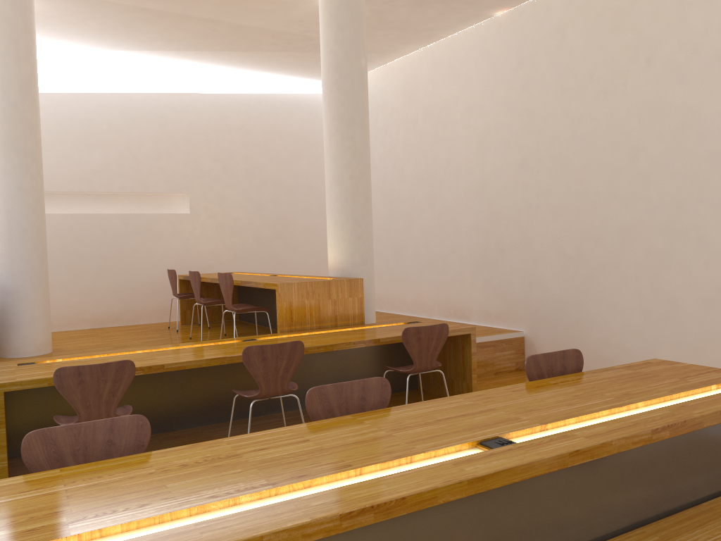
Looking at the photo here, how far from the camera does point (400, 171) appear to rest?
7801 mm

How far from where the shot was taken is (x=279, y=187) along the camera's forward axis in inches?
343

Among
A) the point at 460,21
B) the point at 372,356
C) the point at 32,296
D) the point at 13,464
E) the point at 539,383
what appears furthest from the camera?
the point at 460,21

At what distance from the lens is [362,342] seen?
14.0 feet

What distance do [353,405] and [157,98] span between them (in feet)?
21.3

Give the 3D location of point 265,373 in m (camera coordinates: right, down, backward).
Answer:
(-0.56, 0.60, -3.64)

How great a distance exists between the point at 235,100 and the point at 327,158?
10.7 feet

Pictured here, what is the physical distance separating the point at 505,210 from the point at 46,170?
17.2 feet

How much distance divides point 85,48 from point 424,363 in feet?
18.1

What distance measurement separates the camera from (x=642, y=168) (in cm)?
486

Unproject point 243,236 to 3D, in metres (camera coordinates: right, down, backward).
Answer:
(-1.58, -0.46, -8.45)

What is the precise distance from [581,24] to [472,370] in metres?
3.08

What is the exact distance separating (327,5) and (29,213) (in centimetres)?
322

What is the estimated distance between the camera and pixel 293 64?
7898mm

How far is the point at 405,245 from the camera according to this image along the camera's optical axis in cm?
778

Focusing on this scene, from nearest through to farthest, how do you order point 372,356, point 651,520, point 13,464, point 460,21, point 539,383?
1. point 651,520
2. point 539,383
3. point 13,464
4. point 372,356
5. point 460,21

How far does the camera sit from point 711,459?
7.41 ft

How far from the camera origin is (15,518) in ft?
5.00

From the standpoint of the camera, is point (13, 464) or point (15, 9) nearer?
point (13, 464)

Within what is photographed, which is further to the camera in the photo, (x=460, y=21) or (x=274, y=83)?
(x=274, y=83)

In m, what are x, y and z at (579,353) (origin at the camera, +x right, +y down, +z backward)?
(1.10, 0.42, -3.12)

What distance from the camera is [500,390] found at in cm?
267

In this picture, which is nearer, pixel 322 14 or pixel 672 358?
pixel 672 358
